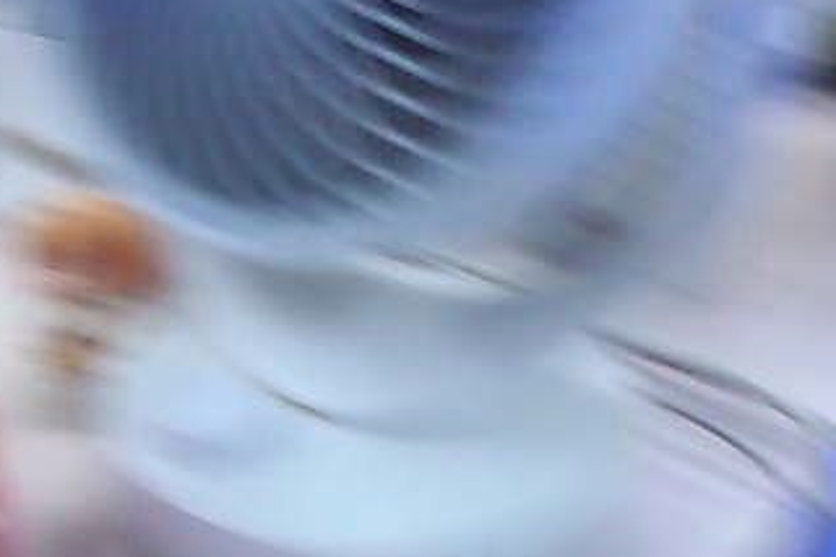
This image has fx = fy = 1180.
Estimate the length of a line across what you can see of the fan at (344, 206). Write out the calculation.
Real size ≈ 18.1 cm
Edge pixels: (144, 206), (701, 206)
Apparent size = 701 − 144 = 557 px
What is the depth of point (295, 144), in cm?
32.8
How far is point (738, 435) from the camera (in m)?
0.508
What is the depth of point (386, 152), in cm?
31.6
